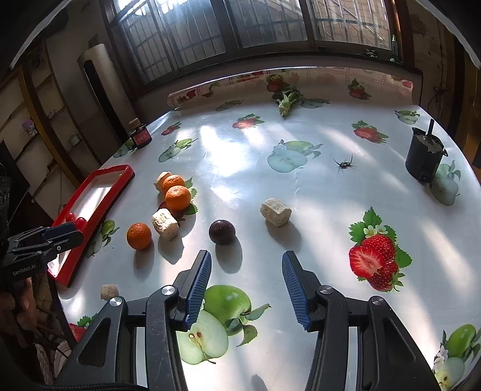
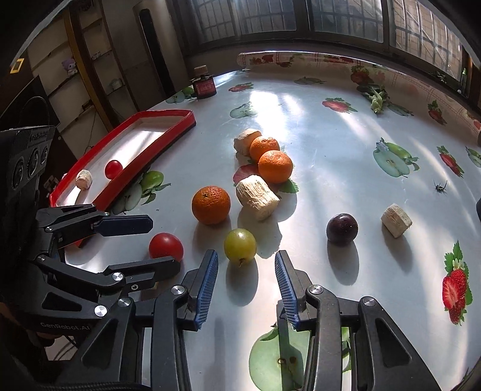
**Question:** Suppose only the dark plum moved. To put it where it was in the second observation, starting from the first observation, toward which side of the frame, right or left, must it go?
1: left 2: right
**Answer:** 2

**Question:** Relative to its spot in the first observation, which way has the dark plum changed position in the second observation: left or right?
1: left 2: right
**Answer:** 2

